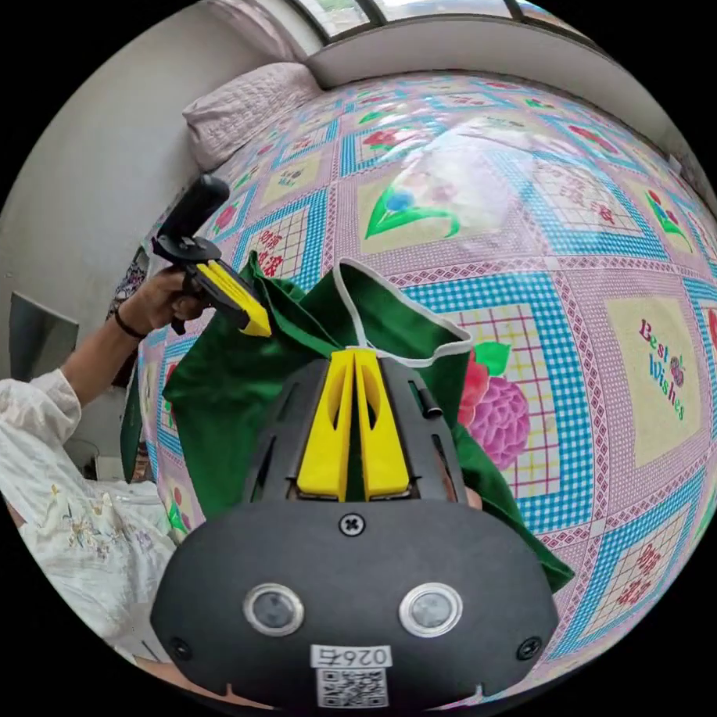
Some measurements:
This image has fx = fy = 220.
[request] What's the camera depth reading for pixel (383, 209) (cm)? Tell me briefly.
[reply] About 29.5 centimetres.
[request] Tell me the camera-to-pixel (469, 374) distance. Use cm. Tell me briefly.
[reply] It's 19.4 centimetres away.
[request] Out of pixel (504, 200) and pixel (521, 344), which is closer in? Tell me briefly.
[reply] Pixel (521, 344).
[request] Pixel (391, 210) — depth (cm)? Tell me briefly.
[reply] It's roughly 28.9 centimetres from the lens.
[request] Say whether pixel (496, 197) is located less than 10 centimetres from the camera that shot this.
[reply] no
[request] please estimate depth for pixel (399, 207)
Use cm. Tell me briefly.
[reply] 28.5 centimetres, roughly.
